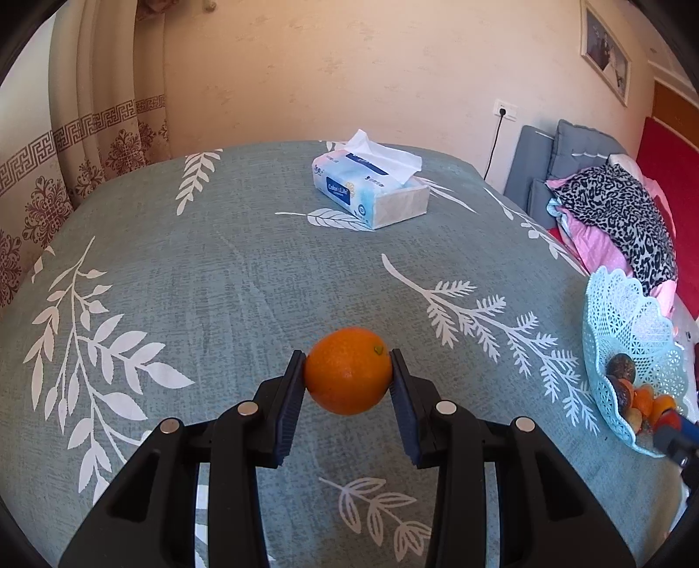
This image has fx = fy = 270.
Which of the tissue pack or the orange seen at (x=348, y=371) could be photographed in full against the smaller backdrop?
the orange
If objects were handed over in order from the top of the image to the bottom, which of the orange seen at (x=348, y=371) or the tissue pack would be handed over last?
the orange
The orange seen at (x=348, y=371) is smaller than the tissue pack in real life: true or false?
true
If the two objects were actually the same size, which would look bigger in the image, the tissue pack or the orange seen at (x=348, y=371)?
the orange
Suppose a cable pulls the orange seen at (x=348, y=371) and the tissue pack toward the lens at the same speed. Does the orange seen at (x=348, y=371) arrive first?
yes
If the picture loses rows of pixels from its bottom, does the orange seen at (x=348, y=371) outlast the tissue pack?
no
